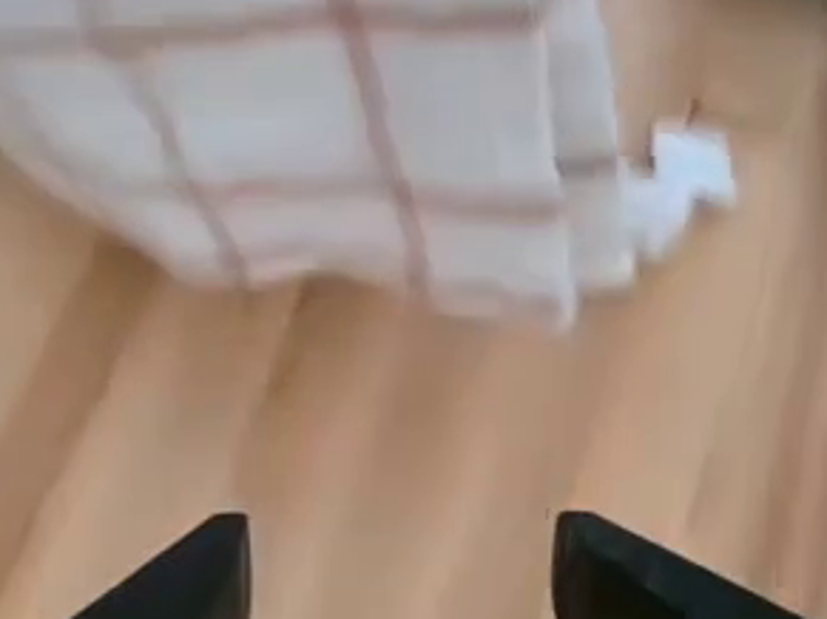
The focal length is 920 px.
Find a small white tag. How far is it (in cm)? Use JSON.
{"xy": [683, 168], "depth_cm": 39.0}
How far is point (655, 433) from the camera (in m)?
0.354
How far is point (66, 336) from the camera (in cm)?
36.5
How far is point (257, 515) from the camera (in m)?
0.342
